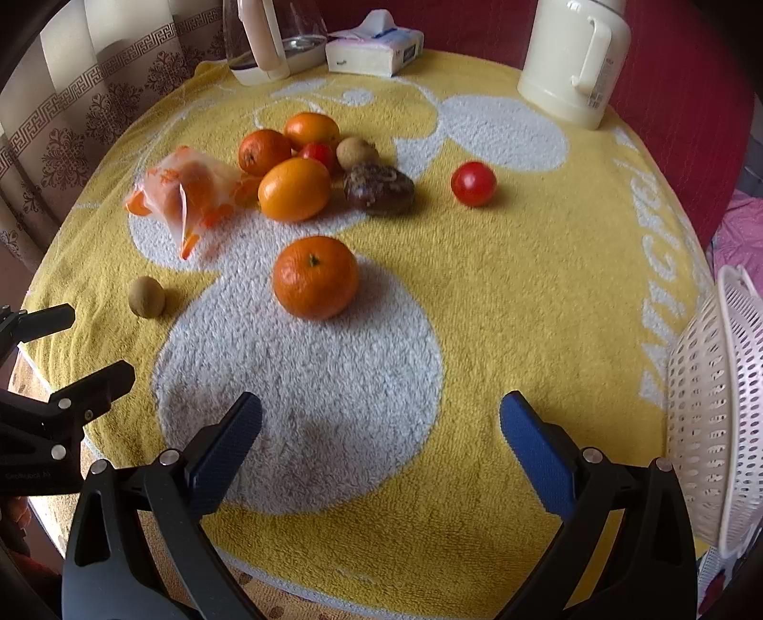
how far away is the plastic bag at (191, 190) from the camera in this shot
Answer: approx. 14.5 cm
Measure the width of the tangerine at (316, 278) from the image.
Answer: approx. 3.9 cm
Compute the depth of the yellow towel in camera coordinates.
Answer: approx. 10.9 cm
